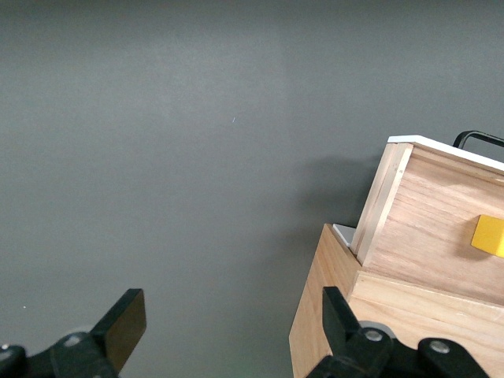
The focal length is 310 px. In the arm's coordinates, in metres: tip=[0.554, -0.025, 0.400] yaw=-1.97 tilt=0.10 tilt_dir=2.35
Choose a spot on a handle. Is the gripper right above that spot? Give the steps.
Handle: at (462, 137)
Spot straight below the gripper: (257, 186)
Error right in the picture ≈ 0.279 m
Error up in the picture ≈ 0.085 m
Picture right, in the arm's axes = (cos(yaw), sin(yaw)) = (cos(-1.97), sin(-1.97)) = (-0.389, -0.921)
Picture up, in the arm's axes = (-sin(yaw), cos(yaw)) = (0.921, -0.389)
Move = error right × picture right + error up × picture up = 0.279 × (-0.389, -0.921) + 0.085 × (0.921, -0.389) = (-0.030, -0.290) m
New position = tip + move = (0.554, -0.025) + (-0.030, -0.290) = (0.524, -0.315) m
Length of the move = √((-0.030)² + (-0.290)²) = 0.292 m
Lined up (within 0.02 m)? 0.292 ≥ 0.02, so no
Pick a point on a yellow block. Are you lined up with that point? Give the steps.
Yellow block: at (489, 234)
Spot straight below the gripper: (257, 186)
Error right in the picture ≈ 0.331 m
Error up in the picture ≈ -0.050 m
Picture right, in the arm's axes = (cos(yaw), sin(yaw)) = (cos(-1.97), sin(-1.97)) = (-0.389, -0.921)
Picture up, in the arm's axes = (-sin(yaw), cos(yaw)) = (0.921, -0.389)
Move = error right × picture right + error up × picture up = 0.331 × (-0.389, -0.921) + (-0.050) × (0.921, -0.389) = (-0.175, -0.285) m
New position = tip + move = (0.554, -0.025) + (-0.175, -0.285) = (0.379, -0.310) m
Length of the move = √((-0.175)² + (-0.285)²) = 0.334 m
Lined up (within 0.02 m)? 0.334 ≥ 0.02, so no
